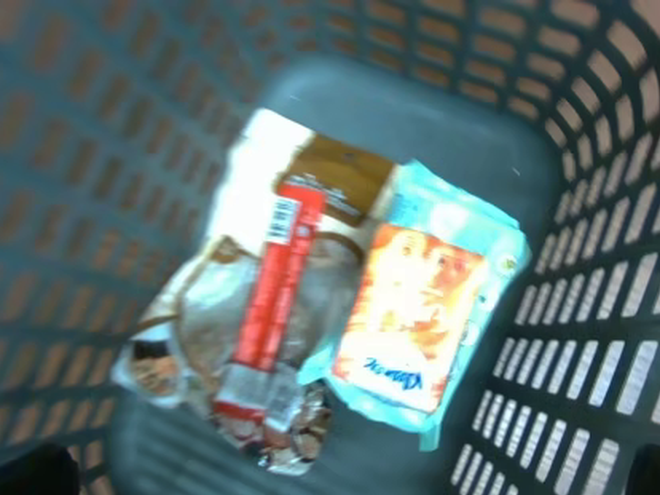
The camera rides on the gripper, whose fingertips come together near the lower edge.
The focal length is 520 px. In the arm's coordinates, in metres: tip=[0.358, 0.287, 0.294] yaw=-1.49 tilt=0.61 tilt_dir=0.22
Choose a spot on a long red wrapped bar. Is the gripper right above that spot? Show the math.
Long red wrapped bar: pixel (270, 296)
Where the gripper would land: (373, 407)
Error right in the image: about -0.071 m
Error up in the image: about 0.066 m
Image right, in the arm's axes = (cos(yaw), sin(yaw)) = (cos(-1.49), sin(-1.49)) = (0.081, -0.997)
Image up, in the arm's axes = (-sin(yaw), cos(yaw)) = (0.997, 0.081)
Move = error right * image right + error up * image up = -0.071 * (0.081, -0.997) + 0.066 * (0.997, 0.081) = (0.060, 0.076) m
Goal = tip + move = (0.358, 0.287) + (0.060, 0.076) = (0.418, 0.363) m
Distance to move = sqrt(0.060^2 + 0.076^2) = 0.097 m
Lined up (within 0.02 m)? 0.097 >= 0.02, so no
